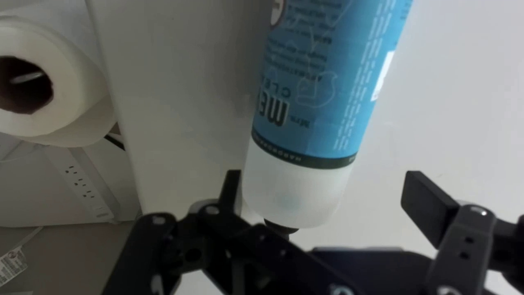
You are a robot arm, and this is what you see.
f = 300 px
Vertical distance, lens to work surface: 18 cm
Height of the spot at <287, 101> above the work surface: 5 cm
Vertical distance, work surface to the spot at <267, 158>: 5 cm
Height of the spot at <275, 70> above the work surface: 4 cm
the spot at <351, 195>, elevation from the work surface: 0 cm
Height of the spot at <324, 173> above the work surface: 6 cm
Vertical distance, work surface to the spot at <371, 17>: 6 cm
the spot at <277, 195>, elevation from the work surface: 5 cm
